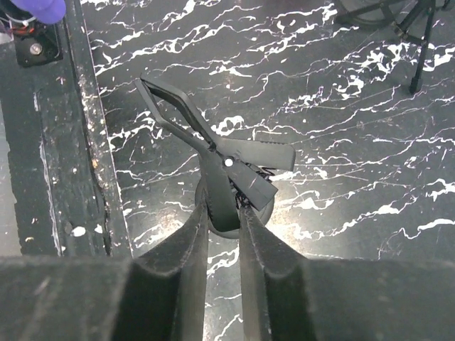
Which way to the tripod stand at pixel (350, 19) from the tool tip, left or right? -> right
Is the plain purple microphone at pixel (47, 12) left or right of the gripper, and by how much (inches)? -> 5.0 to the left
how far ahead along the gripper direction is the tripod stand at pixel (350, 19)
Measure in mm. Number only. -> 379
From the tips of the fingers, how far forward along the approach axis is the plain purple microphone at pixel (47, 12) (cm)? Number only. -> 13.4
